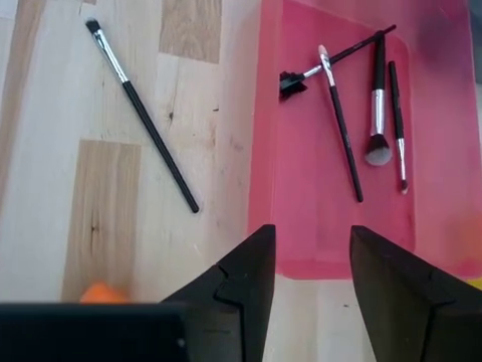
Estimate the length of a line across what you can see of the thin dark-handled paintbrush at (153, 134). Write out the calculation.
Physical span ≈ 15.4 cm
Edges: (89, 19), (197, 213)
Span in the image = √((197 − 89)² + (213 − 19)²) = 222 px
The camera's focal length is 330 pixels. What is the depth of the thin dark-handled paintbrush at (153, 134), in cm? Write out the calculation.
Distance = focal length × physical span ÷ span in the image = 330 × 15.4 ÷ 222 = 22.9 cm
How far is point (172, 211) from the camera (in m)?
0.231
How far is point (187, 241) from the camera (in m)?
0.232
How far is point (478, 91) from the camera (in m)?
0.392
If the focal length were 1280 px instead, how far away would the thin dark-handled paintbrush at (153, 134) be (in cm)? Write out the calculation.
Distance = focal length × physical span ÷ span in the image = 1280 × 15.4 ÷ 222 = 88.8 cm
